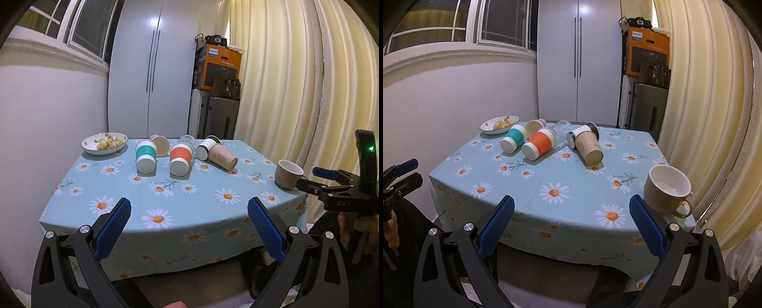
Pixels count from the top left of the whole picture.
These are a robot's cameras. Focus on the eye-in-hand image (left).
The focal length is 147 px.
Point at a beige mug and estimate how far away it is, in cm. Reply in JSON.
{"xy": [288, 174], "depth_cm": 36.9}
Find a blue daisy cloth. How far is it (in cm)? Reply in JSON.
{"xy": [165, 196], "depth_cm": 33.6}
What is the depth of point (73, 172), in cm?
35.2
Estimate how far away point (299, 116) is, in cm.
77.7
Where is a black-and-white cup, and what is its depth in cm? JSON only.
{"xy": [207, 145], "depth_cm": 51.8}
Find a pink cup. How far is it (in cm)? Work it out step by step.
Position in the image: (160, 144)
Edge pixels: (156, 134), (165, 156)
Span in the image = sqrt((165 - 156)**2 + (156 - 134)**2) = 24 px
Physical span ~ 8.5 cm
Depth = focal length * physical span / span in the image = 147 * 8.5 / 24 = 52.1 cm
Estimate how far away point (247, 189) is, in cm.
39.4
